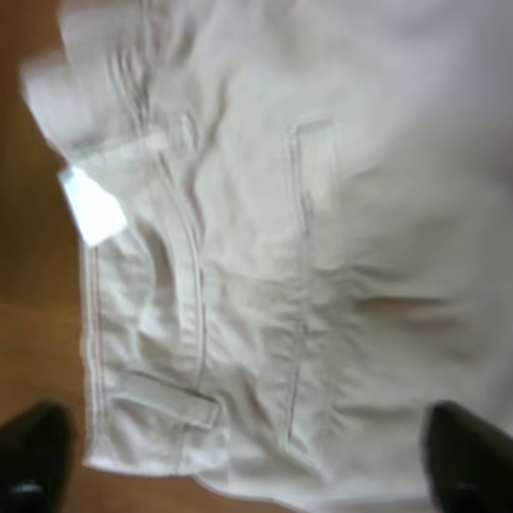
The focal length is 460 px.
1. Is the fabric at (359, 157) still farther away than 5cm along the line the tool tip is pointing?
yes
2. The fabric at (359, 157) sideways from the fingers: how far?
4.7cm to the right
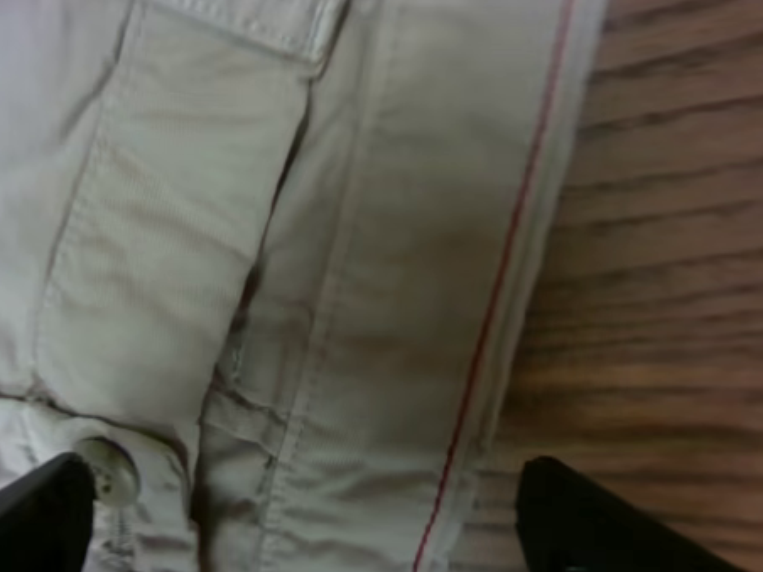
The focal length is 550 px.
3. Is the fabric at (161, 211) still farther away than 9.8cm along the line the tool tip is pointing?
no
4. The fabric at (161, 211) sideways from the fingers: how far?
3.2cm to the left
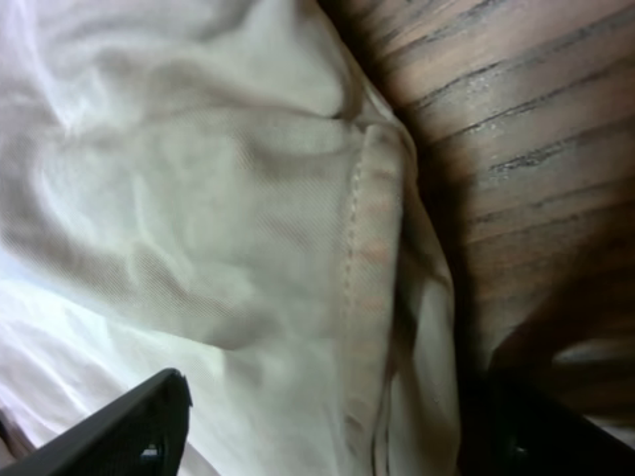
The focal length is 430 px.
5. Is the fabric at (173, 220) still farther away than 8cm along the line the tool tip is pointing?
no
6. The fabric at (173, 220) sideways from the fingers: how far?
4.6cm to the left
